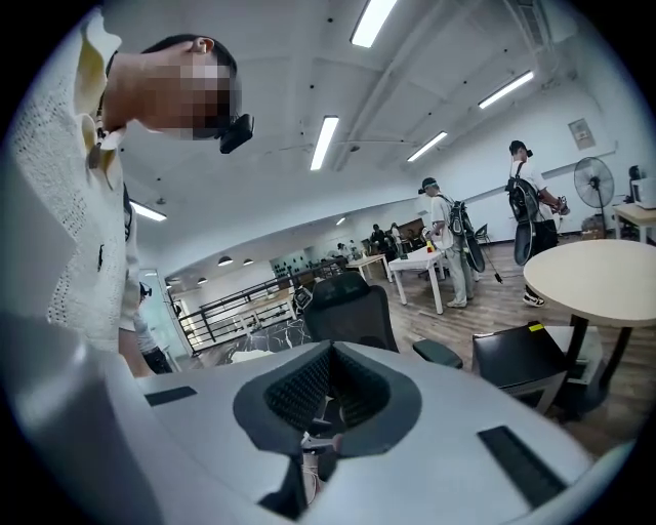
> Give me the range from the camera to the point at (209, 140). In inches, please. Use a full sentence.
Relative to the camera, the point at (209, 140) sits at a depth of 79.3 inches.
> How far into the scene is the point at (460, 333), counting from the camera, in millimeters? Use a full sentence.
In camera coordinates, the point at (460, 333) has a depth of 1330 millimeters.
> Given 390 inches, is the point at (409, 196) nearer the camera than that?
Yes.
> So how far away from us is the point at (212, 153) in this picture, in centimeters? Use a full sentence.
The camera is separated from the point at (212, 153) by 231.8 centimeters.
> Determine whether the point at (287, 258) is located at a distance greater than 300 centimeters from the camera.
Yes.
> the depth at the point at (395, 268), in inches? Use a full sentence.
Measured from the camera, the point at (395, 268) is 96.0 inches away.
